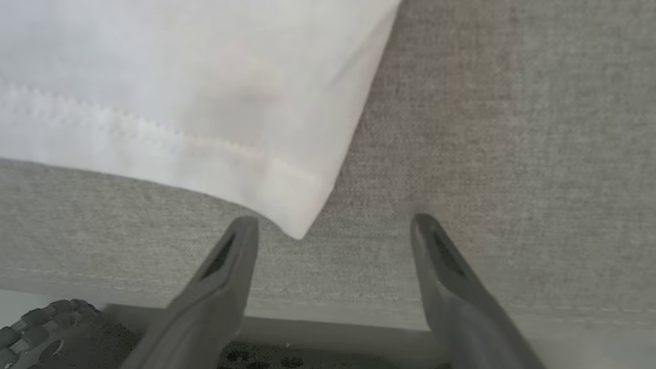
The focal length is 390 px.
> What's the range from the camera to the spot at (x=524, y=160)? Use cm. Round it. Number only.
9
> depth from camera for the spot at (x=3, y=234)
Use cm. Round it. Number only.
14
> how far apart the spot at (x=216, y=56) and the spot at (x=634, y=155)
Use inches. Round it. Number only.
4
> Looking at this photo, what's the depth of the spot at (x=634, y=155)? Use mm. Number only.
85
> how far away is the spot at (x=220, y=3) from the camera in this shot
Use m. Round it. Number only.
0.08
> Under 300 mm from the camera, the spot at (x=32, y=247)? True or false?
true
